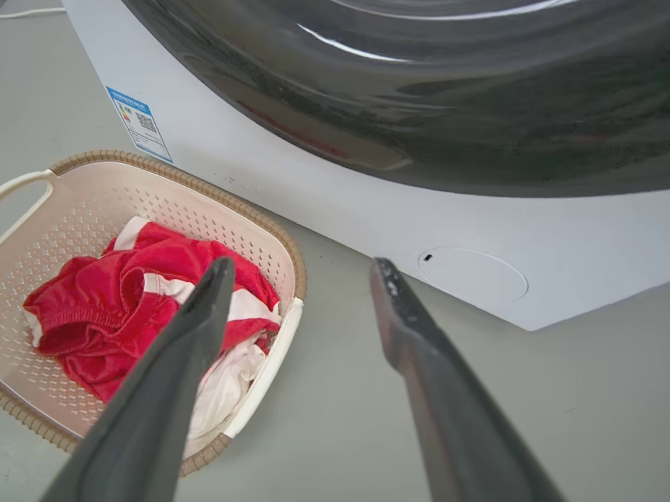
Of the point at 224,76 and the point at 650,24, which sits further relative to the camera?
the point at 224,76

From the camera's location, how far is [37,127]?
53.7 cm

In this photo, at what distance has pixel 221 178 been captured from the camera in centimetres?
44.8

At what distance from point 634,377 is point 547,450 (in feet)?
0.575

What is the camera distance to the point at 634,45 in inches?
6.15

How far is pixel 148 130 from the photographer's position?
429 millimetres

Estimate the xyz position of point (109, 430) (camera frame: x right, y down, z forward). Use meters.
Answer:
(-0.040, 0.032, 0.057)

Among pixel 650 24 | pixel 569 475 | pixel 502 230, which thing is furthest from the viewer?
pixel 569 475

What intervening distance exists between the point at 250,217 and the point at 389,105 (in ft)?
0.604

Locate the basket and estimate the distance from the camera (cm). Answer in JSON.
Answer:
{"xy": [165, 171], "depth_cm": 34.2}

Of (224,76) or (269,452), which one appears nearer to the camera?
(224,76)

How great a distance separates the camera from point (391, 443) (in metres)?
0.407

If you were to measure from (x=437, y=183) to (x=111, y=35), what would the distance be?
347 millimetres

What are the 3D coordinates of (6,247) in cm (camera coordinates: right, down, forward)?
(-36.1, -0.4, 33.2)

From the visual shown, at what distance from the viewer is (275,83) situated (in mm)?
244

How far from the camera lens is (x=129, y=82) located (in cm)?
36.2

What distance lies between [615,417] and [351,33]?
55.8 cm

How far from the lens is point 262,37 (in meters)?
0.229
